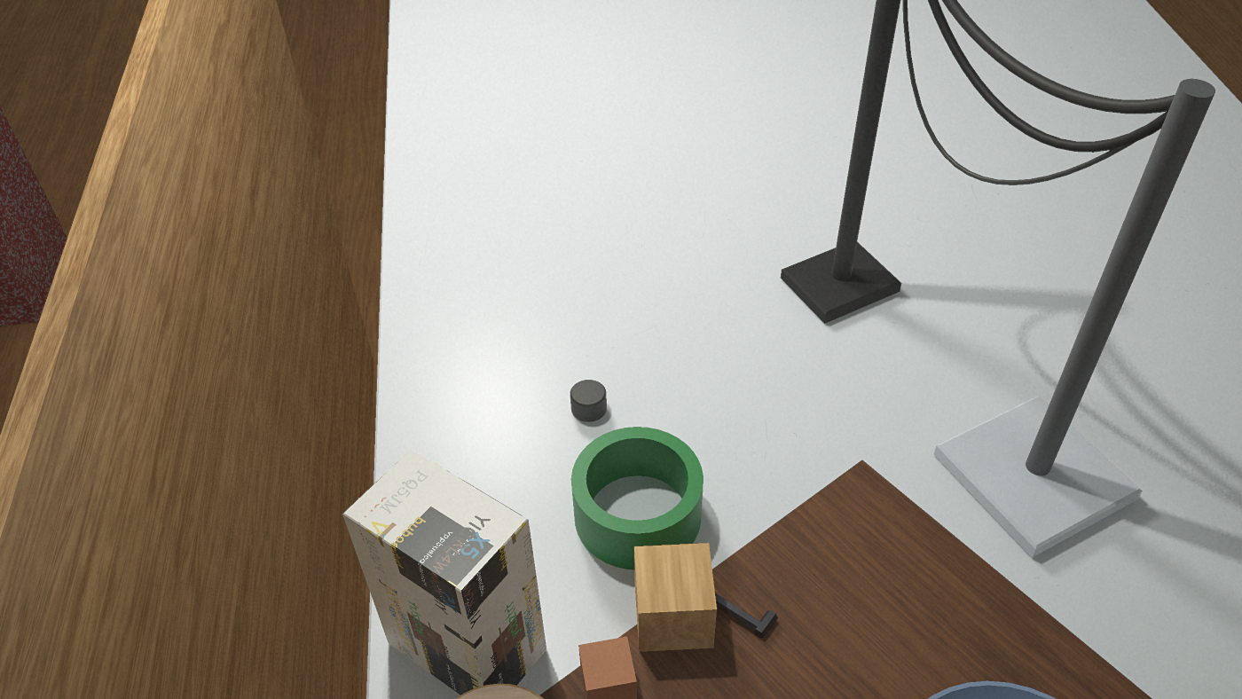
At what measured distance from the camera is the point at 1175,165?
0.63 meters

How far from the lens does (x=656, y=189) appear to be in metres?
1.12

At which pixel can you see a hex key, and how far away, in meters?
[746, 617], 0.770 meters

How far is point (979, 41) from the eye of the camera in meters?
0.73

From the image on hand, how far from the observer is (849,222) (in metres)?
0.95

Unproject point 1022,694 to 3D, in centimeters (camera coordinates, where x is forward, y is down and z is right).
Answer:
(70.3, 22.3, 26.0)

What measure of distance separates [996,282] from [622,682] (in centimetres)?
54.2

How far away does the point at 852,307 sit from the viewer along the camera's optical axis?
98.4 cm

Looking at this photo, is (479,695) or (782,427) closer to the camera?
(479,695)

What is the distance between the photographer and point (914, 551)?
815 mm

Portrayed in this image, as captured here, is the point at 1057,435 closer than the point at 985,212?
Yes

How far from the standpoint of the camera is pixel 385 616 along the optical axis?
734mm

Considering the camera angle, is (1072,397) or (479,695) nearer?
(479,695)

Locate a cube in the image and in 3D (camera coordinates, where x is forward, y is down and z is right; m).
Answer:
(608, 670), at (0.717, 0.212, -0.008)

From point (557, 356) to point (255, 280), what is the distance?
474 millimetres

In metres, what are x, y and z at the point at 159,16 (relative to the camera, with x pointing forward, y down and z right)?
(1.021, -0.313, -0.434)

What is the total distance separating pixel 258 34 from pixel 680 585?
39.86 inches

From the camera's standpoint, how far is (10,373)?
6.825ft

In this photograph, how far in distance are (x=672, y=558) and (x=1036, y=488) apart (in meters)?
0.30
